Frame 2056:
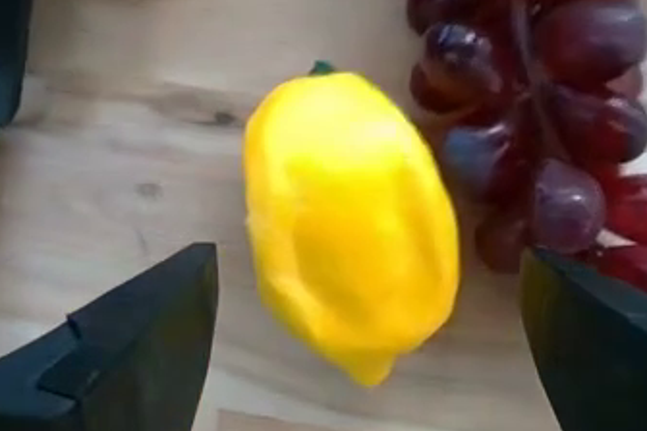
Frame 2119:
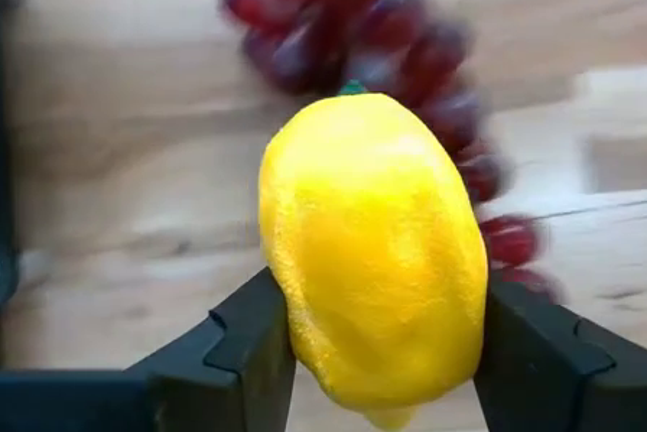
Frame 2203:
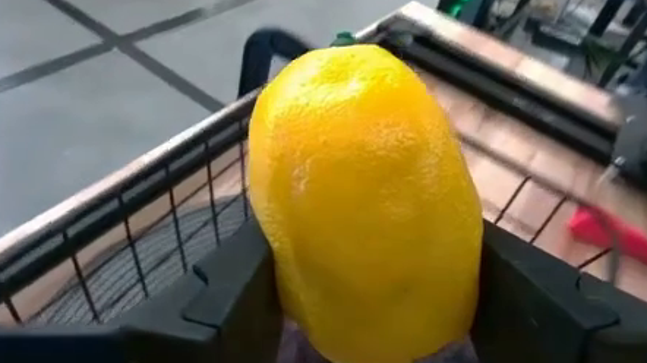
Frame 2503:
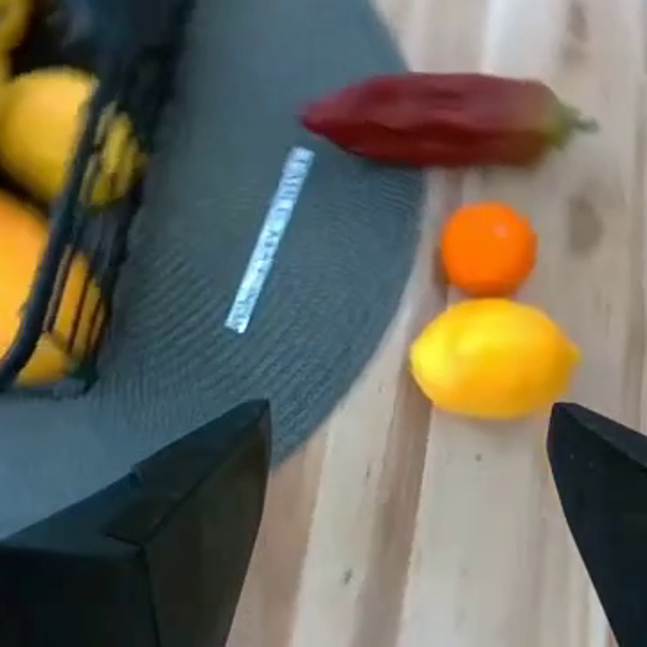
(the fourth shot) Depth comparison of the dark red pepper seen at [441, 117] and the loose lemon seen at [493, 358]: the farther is the dark red pepper.
